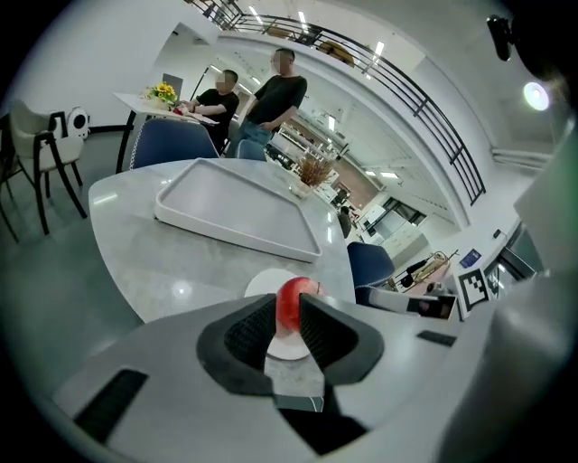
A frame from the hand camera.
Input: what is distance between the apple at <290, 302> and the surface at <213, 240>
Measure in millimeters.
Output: 164 millimeters
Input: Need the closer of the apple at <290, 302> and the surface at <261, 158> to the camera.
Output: the apple at <290, 302>
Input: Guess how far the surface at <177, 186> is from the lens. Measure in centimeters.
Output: 23.0 centimeters
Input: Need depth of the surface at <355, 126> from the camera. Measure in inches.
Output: 117.3 inches
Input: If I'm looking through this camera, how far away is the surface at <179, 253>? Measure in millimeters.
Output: 169 millimeters
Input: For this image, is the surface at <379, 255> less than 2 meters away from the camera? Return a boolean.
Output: true
